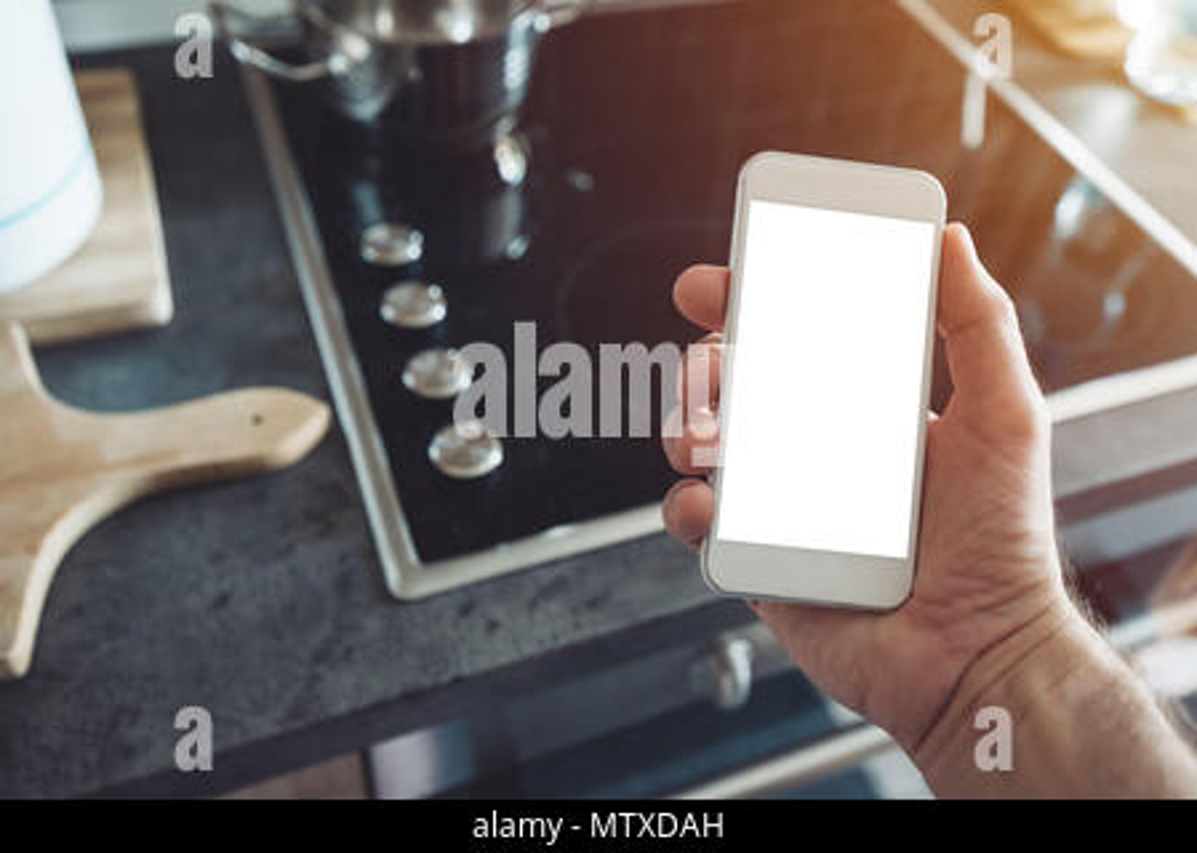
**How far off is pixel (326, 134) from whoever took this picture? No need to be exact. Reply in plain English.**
I'd say 25 inches.

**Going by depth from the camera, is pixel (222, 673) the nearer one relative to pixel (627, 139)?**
Yep.

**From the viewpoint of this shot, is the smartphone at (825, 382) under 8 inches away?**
Nope.

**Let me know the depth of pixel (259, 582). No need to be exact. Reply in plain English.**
Roughly 18 inches.

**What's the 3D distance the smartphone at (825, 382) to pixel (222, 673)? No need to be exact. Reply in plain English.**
Roughly 8 inches.

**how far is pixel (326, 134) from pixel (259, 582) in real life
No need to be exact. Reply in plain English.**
Around 9 inches, point to point.

